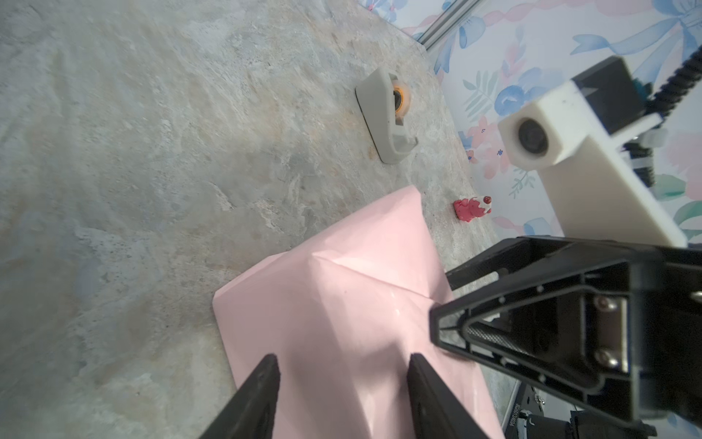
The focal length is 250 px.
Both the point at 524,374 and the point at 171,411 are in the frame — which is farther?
the point at 171,411

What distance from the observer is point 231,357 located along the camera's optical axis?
0.164 m

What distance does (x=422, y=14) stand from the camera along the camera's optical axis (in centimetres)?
59.9

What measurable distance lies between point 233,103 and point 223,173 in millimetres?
71

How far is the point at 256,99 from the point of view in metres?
0.251

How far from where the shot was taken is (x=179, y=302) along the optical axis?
0.164 metres

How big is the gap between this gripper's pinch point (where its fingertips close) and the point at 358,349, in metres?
0.008

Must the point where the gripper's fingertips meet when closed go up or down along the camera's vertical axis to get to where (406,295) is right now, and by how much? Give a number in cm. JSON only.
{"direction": "up", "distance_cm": 2.0}

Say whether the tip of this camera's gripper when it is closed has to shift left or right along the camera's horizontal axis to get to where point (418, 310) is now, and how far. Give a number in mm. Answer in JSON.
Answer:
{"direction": "right", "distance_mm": 36}

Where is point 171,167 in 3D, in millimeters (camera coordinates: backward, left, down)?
(-183, 130, -40)

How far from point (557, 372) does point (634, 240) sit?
67mm

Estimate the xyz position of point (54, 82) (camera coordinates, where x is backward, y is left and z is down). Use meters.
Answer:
(-0.155, 0.183, -0.084)

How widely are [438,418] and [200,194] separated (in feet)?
0.655

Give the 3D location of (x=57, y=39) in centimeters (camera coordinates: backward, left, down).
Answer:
(-16.2, 18.9, -11.4)

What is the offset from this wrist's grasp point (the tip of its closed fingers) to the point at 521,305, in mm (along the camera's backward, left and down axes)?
(-13, -78, -18)

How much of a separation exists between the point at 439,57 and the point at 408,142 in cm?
49.1

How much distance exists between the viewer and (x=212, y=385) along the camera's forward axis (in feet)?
0.533

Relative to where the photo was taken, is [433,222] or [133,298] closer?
[133,298]

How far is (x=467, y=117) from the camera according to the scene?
654mm

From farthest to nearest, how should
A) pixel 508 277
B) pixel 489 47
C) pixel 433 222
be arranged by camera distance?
pixel 489 47
pixel 433 222
pixel 508 277

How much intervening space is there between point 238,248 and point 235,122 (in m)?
0.112

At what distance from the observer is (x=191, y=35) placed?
22.3 centimetres

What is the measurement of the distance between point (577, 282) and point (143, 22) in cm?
32.8

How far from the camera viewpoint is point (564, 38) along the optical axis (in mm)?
505

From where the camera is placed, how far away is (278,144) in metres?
0.252

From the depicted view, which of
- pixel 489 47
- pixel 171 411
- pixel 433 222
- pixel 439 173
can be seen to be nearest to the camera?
pixel 171 411

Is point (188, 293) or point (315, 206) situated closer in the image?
point (188, 293)
